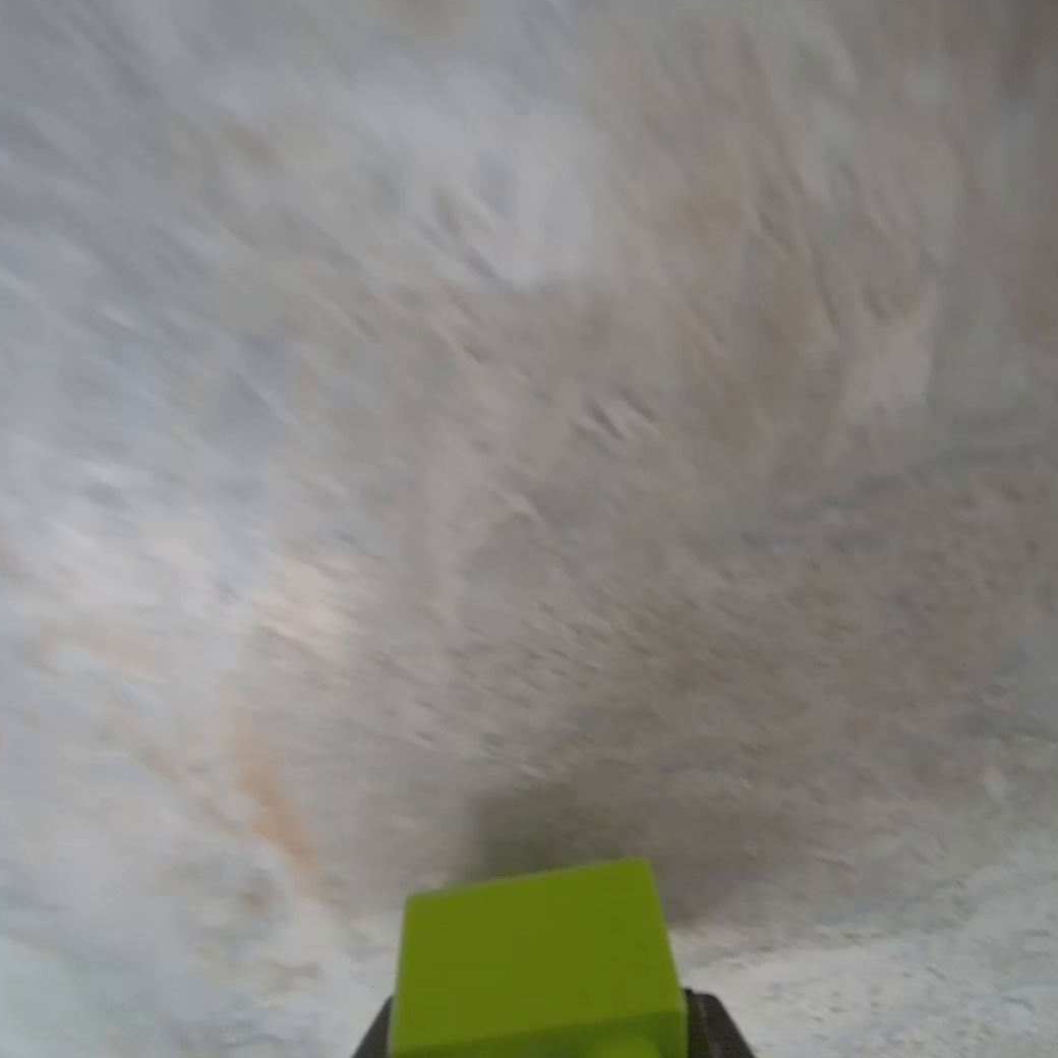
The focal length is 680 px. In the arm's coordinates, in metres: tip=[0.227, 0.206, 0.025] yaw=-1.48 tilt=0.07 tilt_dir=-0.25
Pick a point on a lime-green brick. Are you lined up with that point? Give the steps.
Lime-green brick: at (543, 967)
Where the gripper would land: (552, 1021)
Error right in the picture ~ -0.001 m
Error up in the picture ~ 0.020 m
Picture right, in the arm's axes = (cos(yaw), sin(yaw)) = (cos(-1.48), sin(-1.48)) = (0.091, -0.996)
Picture up, in the arm's axes = (-sin(yaw), cos(yaw)) = (0.996, 0.091)
Move = error right * picture right + error up * picture up = -0.001 * (0.091, -0.996) + 0.020 * (0.996, 0.091) = (0.020, 0.003) m
Target = tip + move = (0.227, 0.206) + (0.020, 0.003) = (0.247, 0.209) m
Length of the move = sqrt(0.020**2 + 0.003**2) = 0.02022 m
Lined up (within 0.02 m)? 0.02022 >= 0.02, so no
